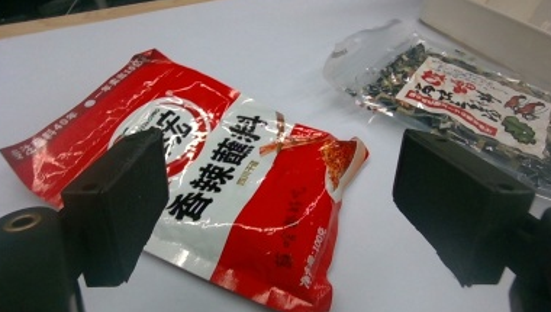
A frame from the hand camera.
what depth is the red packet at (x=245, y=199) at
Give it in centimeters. It's roughly 19.7 cm from the lens.
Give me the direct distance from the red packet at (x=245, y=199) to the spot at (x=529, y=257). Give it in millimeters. About 148 mm, straight-line.
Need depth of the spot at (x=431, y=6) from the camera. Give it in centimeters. 40.9 cm or so.
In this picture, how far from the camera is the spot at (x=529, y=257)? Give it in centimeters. 6.9 cm.
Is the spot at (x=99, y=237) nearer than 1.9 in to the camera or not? no
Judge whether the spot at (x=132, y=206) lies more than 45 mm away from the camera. yes
